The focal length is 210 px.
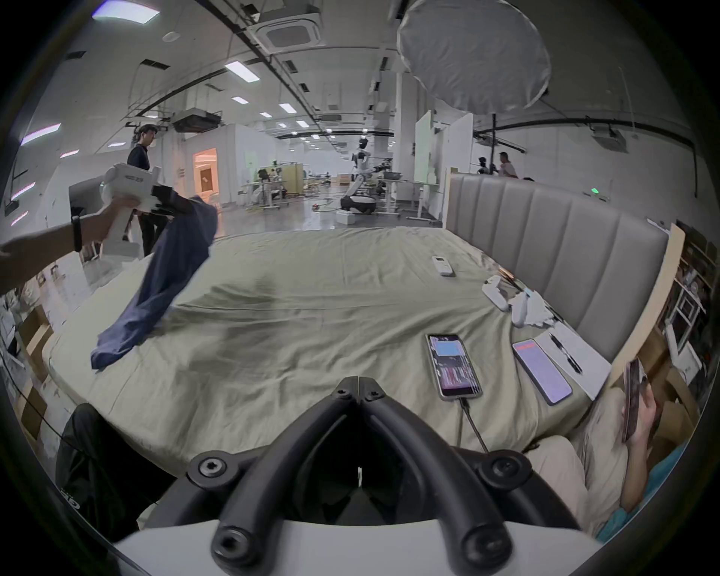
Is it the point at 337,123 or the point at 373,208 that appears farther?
the point at 337,123

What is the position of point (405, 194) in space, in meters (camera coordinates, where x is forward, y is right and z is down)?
(5.412, 1.249, -2.582)

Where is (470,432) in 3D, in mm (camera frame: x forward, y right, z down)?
(229, 155, 203)

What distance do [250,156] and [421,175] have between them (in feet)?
19.185

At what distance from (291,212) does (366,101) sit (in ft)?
17.513

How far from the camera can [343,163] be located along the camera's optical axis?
6.499 metres

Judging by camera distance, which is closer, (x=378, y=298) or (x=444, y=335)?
(x=444, y=335)

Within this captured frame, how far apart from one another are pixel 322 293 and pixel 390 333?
0.716ft

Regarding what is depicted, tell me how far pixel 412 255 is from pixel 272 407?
0.685 m

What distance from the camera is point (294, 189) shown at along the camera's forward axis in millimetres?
6449

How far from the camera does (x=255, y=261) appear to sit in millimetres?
735

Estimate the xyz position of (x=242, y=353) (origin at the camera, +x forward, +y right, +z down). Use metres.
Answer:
(0.352, -0.224, 0.123)

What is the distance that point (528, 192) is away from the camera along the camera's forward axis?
0.518 metres

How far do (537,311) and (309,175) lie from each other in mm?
7558

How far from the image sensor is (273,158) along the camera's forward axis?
6237 millimetres

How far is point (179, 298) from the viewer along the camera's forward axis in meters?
0.499

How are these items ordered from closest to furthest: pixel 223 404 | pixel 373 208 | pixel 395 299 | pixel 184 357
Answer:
1. pixel 223 404
2. pixel 184 357
3. pixel 395 299
4. pixel 373 208

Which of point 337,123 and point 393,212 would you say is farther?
point 337,123

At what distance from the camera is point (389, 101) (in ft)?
16.698

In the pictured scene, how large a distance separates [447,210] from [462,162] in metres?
1.947

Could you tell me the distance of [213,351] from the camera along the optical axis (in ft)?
1.131

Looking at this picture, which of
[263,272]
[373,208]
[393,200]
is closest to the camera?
[263,272]

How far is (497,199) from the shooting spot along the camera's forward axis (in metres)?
0.679
